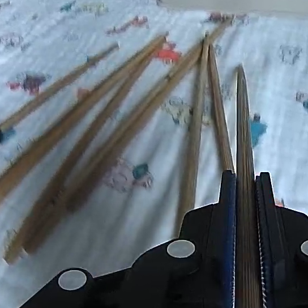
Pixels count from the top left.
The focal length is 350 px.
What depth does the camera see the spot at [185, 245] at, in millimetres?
Estimated at 78mm.

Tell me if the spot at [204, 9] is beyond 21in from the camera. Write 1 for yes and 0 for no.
0

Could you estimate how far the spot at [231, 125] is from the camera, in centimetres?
Maybe 23.9cm.

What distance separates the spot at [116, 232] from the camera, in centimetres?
Depth: 20.5cm.

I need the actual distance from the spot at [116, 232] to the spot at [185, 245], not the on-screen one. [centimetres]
roughly 13.3cm

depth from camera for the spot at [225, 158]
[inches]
Its depth is about 8.6in.

